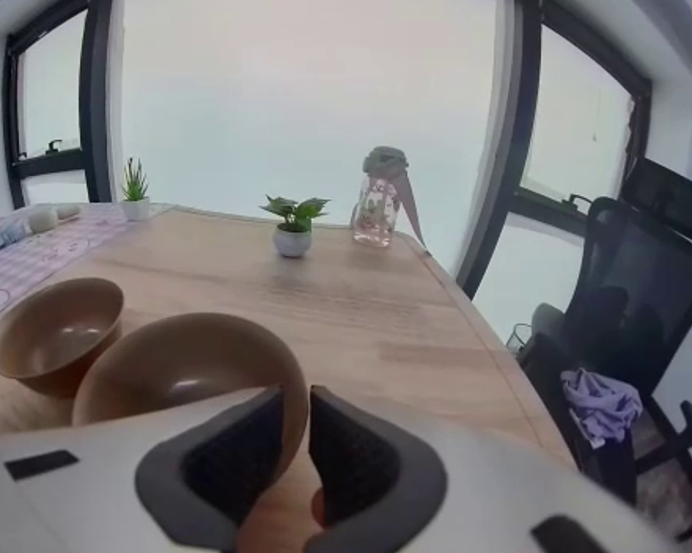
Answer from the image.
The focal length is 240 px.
Of the surface at [450, 117] and the surface at [143, 256], the more distant from the viewpoint is the surface at [450, 117].
Taking depth into account, the surface at [143, 256] and the surface at [247, 63] are 795 millimeters apart.
The surface at [271, 145] appears at a camera distance of 751 millimeters.
The surface at [247, 354] lies at roughly 136 millimeters from the camera.
Comparing the surface at [247, 63] and the surface at [150, 333], the more distant object is the surface at [247, 63].
The depth of the surface at [238, 110] is 680 millimeters.
The segment joining the surface at [238, 110] and the surface at [150, 333] has a length of 889 millimeters.
